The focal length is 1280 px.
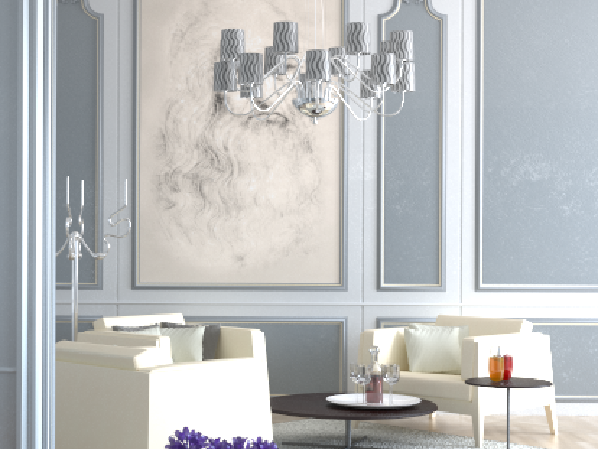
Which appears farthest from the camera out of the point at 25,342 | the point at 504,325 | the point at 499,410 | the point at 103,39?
the point at 103,39

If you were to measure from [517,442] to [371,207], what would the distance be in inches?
67.8

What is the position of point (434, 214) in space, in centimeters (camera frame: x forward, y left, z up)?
(771, -81, 6)

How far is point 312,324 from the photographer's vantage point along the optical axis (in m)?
7.69

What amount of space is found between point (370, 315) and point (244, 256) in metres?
0.83

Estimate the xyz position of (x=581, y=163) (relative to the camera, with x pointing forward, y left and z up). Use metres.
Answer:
(7.74, -1.68, 0.36)

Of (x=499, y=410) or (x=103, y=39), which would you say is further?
(x=103, y=39)

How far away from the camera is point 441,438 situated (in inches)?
267

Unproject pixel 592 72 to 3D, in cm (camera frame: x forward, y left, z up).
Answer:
(774, -175, 91)

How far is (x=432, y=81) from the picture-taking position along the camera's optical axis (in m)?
7.71

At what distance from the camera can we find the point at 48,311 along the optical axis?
421 centimetres

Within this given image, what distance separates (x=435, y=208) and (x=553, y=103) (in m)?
0.95

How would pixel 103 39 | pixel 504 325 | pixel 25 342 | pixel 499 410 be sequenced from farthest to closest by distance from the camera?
pixel 103 39 → pixel 504 325 → pixel 499 410 → pixel 25 342

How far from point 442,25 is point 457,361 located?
205 centimetres

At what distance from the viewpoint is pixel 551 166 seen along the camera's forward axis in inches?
305

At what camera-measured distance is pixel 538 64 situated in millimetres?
7733

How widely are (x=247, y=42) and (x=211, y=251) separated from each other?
1.27 metres

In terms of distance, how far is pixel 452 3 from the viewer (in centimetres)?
772

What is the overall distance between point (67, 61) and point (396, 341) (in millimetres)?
2575

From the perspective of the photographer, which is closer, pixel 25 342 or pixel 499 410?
pixel 25 342

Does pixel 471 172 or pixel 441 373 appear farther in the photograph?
pixel 471 172

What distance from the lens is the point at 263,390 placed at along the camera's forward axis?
18.0 ft

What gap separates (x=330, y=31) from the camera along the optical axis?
7.69m
